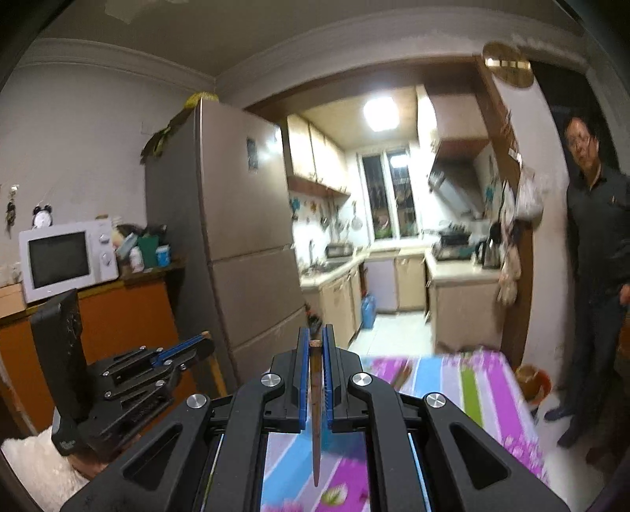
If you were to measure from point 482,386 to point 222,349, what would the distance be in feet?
3.056

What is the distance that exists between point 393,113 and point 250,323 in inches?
97.34

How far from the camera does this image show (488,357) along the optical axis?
1.894 feet

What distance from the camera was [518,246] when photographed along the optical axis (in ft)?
3.235

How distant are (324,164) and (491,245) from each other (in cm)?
184.3

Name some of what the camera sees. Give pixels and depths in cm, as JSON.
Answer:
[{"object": "striped tabletop", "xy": [469, 378], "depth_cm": 51.4}]

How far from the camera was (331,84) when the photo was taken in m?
1.190

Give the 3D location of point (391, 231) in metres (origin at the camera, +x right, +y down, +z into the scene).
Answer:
(1.142, -0.549, 3.408)

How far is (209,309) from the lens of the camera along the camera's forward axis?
0.904 m

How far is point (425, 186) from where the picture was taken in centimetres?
301.8

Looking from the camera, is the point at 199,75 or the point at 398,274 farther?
the point at 398,274

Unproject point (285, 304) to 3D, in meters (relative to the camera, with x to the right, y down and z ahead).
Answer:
(-0.142, 0.177, 1.206)

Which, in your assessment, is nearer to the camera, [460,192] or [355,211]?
[460,192]

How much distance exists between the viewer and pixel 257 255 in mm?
1047

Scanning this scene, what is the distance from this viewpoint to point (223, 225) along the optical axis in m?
0.881

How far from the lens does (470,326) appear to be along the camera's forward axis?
1349 mm

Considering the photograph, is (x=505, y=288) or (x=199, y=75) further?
(x=199, y=75)

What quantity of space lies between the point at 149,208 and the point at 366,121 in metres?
2.329
